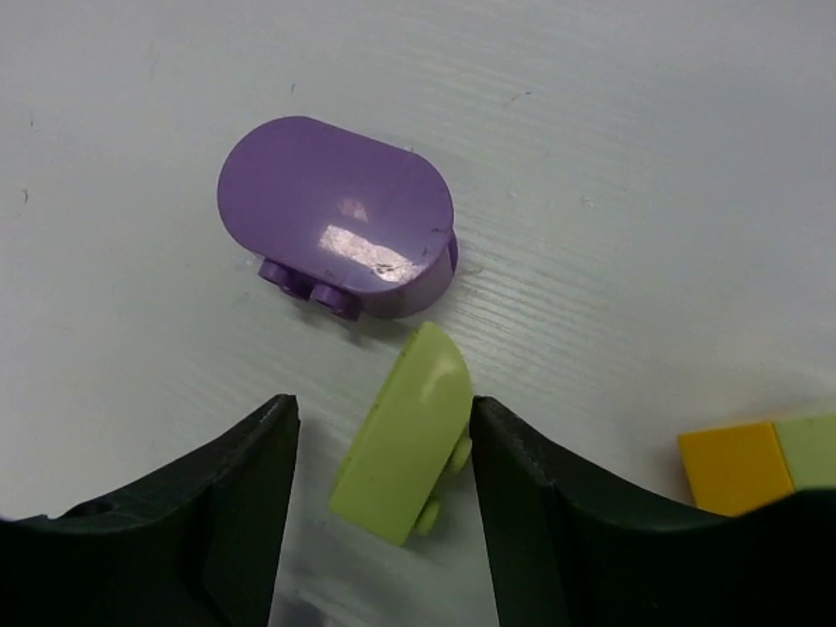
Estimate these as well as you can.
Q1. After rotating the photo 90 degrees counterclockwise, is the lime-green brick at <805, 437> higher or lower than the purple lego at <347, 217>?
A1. Higher.

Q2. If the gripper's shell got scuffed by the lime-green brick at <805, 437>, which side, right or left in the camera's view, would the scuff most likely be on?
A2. Right.

